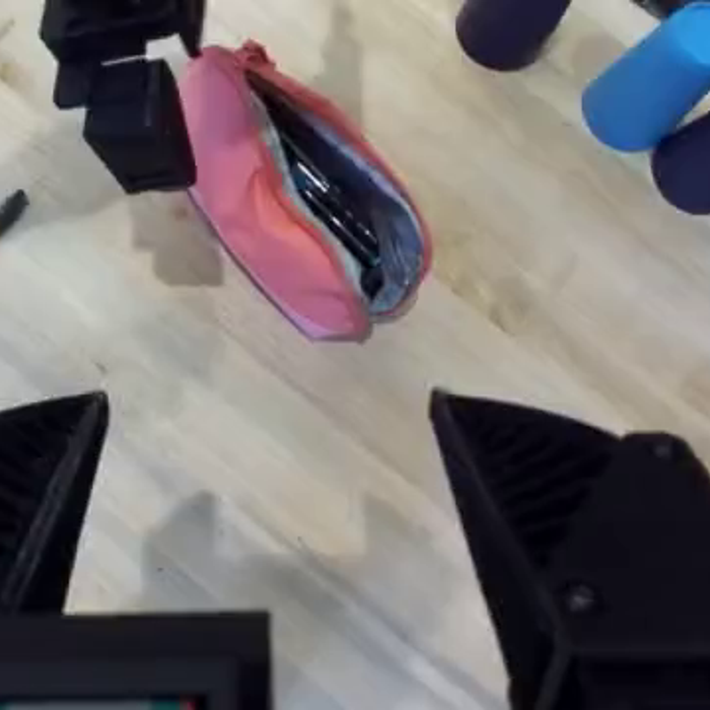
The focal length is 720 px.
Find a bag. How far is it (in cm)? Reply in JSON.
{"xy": [304, 204], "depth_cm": 48.2}
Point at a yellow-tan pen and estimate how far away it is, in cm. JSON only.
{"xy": [2, 215], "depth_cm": 52.3}
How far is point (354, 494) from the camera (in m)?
0.511
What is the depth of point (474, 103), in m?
0.585
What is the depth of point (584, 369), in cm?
54.5
